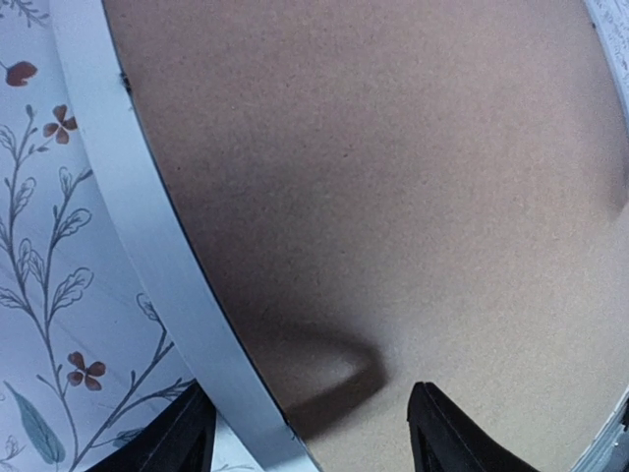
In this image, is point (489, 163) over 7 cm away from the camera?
Yes

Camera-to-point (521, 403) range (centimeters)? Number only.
14.3

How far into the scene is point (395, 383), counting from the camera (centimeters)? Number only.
11.5

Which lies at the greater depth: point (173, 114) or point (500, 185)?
point (500, 185)

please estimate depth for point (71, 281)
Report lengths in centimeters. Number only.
8.0

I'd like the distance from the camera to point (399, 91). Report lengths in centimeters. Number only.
10.7

